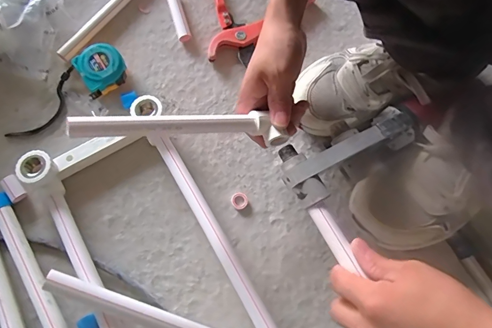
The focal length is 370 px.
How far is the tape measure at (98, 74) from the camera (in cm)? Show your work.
Endpoints: (88, 46), (115, 89)
Real span ≈ 7.1 cm
Span in the image = √((115 - 88)² + (89 - 46)²) = 51 px
Distance from the camera = focal length · real span / span in the image = 370 · 7.1 / 51 = 51.5 cm
